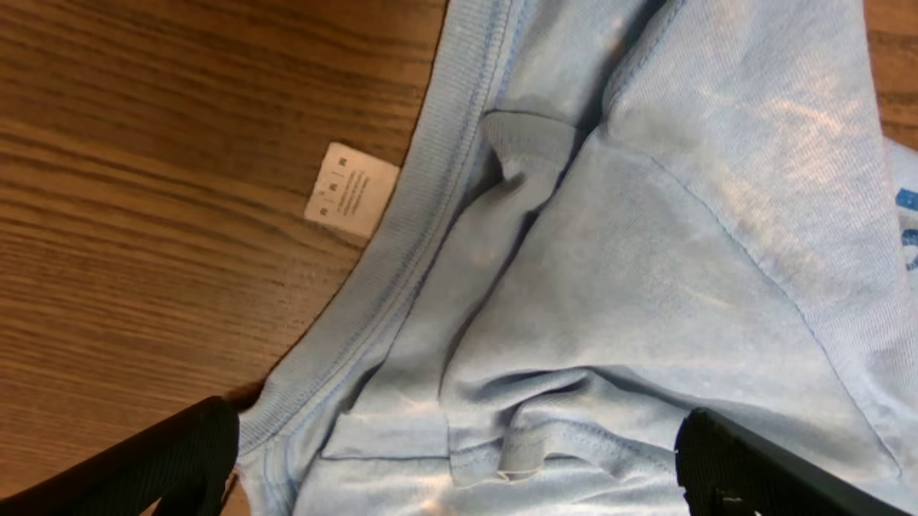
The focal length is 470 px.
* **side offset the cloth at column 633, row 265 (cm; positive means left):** -5.4
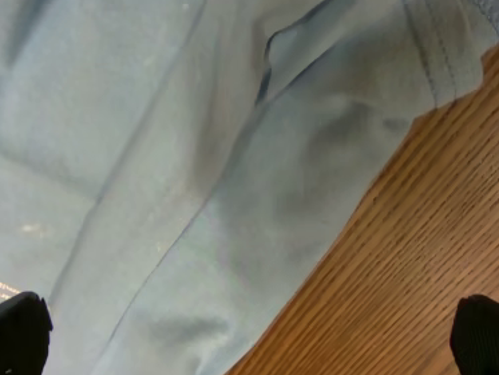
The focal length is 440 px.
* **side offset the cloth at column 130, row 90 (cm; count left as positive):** 5.3
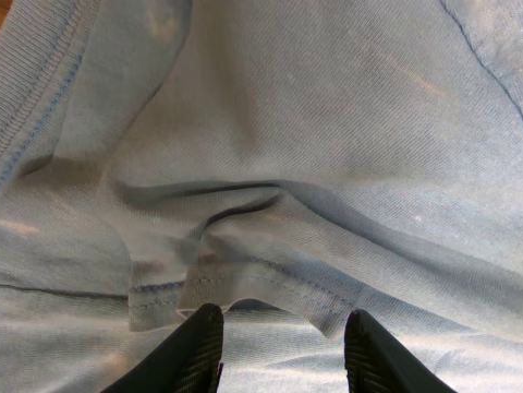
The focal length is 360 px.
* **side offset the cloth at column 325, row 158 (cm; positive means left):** -1.2
